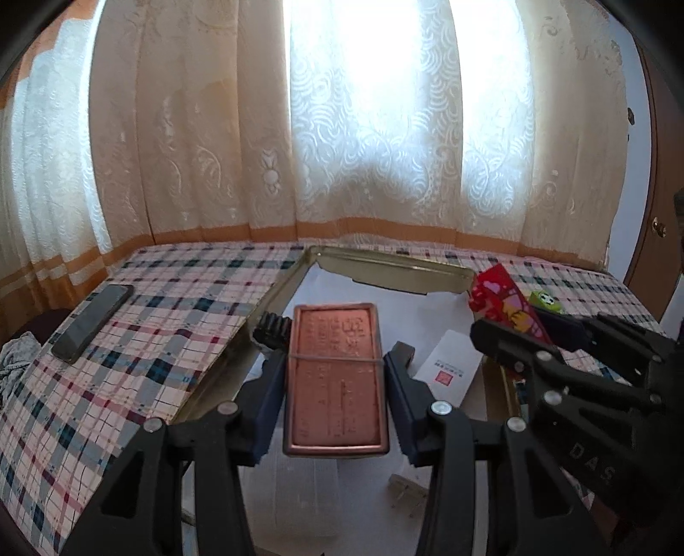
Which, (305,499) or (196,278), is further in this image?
(196,278)

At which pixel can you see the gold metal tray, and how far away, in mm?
(384, 267), 301 mm

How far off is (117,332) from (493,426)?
358 millimetres

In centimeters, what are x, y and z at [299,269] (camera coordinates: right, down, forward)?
(-3.8, -2.5, 28.5)

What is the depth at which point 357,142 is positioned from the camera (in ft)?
1.21

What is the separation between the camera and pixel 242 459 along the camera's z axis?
2.56 inches

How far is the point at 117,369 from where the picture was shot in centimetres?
19.0

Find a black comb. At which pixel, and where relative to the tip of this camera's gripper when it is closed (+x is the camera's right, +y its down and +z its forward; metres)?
(271, 332), offset (-0.044, -0.007, 0.051)

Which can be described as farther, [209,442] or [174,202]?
[174,202]

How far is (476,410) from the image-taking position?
15.8 centimetres

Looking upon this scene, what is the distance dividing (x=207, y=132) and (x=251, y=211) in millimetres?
162

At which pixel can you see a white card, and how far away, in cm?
(449, 368), 17.5 cm

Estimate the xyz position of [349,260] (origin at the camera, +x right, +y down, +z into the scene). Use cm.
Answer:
(1.8, -3.8, 30.6)

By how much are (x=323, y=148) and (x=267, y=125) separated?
0.09m

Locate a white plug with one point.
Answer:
[406, 486]

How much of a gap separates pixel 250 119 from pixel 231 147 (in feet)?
0.20

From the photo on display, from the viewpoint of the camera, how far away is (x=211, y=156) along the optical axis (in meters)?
0.35

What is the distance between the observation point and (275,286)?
0.23 m

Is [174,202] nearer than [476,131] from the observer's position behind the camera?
No

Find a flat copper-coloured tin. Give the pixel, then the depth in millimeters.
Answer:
(335, 377), 105 millimeters

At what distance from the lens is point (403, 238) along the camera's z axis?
0.44 metres

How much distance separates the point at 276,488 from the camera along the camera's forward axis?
0.12m

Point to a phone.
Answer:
(92, 321)
